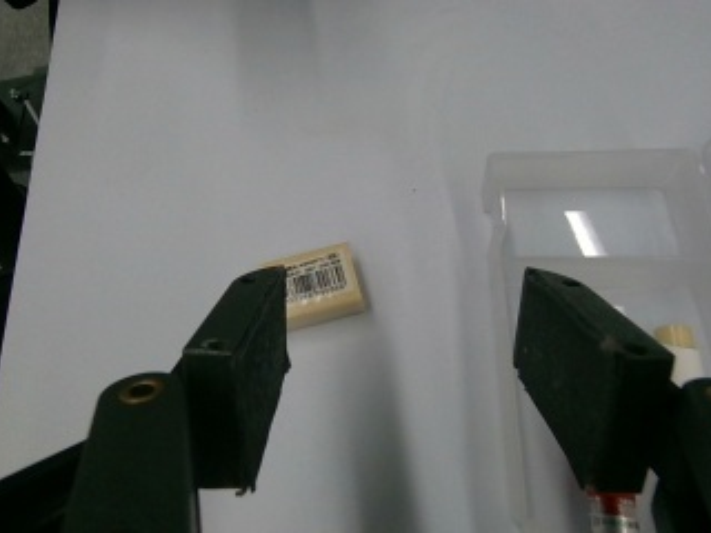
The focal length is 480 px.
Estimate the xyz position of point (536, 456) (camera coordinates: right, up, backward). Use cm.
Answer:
(5.4, -5.7, -14.4)

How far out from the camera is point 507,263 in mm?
173

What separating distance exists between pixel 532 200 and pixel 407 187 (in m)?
0.05

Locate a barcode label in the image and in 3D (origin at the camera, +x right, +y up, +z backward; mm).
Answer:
[323, 285], at (-11, -6, -162)

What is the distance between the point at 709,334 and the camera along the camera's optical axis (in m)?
0.16

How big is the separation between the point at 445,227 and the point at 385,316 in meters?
0.04

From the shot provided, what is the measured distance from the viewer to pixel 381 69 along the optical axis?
0.22 m

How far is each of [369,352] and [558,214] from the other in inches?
3.46

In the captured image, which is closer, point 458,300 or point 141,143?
point 458,300

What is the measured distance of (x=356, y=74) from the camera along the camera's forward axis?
0.729 feet

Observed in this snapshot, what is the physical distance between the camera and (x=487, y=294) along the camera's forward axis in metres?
0.17

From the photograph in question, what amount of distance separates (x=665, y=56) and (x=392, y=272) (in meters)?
0.16

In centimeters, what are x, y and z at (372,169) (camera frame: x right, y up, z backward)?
(0.7, 3.9, -19.7)

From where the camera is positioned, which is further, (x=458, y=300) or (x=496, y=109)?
(x=496, y=109)

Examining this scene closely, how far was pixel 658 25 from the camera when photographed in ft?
0.73

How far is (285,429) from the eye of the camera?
0.15m

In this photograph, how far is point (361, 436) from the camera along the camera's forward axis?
0.15m

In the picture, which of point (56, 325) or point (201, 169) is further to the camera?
point (201, 169)
